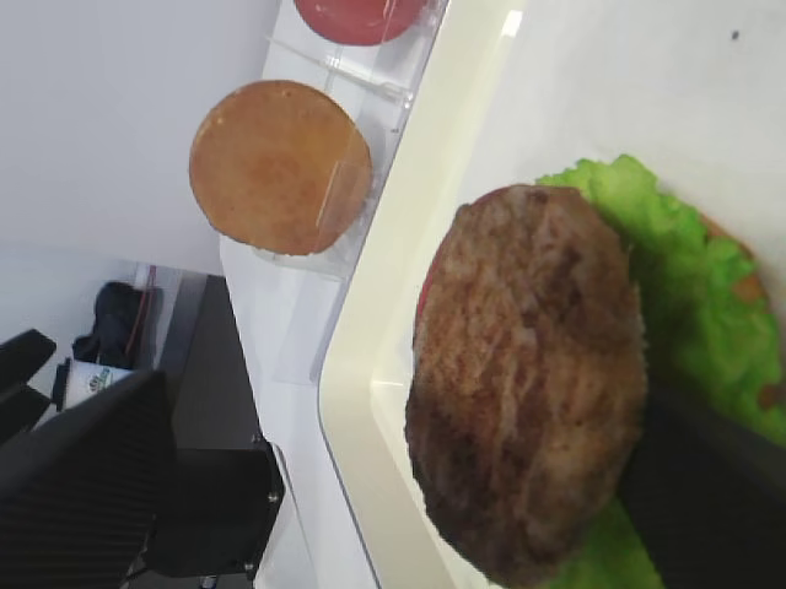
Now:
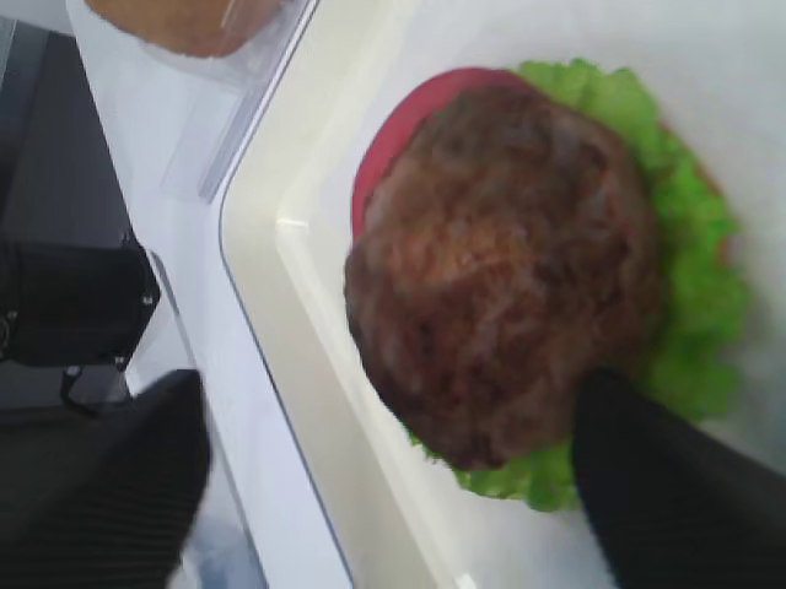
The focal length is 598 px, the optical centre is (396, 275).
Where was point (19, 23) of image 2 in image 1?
[183, 274]
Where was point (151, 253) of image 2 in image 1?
[276, 447]
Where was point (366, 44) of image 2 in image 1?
[429, 212]
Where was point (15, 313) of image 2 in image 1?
[155, 515]
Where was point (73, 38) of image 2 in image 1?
[223, 278]
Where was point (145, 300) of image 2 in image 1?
[271, 496]
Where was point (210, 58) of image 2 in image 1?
[310, 254]
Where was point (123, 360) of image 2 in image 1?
[252, 566]
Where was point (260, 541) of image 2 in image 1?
out of view
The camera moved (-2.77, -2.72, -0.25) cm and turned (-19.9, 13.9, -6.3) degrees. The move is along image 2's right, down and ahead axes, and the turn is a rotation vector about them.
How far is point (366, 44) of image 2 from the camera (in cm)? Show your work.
In image 1: (429, 212)
Lens distortion: small
Corrected for the turn = (429, 212) rotated by (19.9, -13.9, 6.3) degrees = (297, -23)
Parallax in x = 297 - 366 = -69 px
Pixels from centre = 297 - 396 = -99 px
Depth = (focal length × move right - pixels from centre × move ahead) / parallax = (598 × (-2.77) - (-99) × (-0.25)) / (-69) = (-1656.46 - 24.75) / (-69) = -1681.21 / (-69) = 24.4 cm
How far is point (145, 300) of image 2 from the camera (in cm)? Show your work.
In image 1: (271, 496)
Lens distortion: small
Corrected for the turn = (271, 496) rotated by (19.9, -13.9, 6.3) degrees = (107, 264)
Parallax in x = 107 - 145 = -38 px
Pixels from centre = 107 - 396 = -289 px
Depth = (focal length × move right - pixels from centre × move ahead) / parallax = (598 × (-2.77) - (-289) × (-0.25)) / (-38) = (-1656.46 - 72.25) / (-38) = -1728.71 / (-38) = 45.5 cm
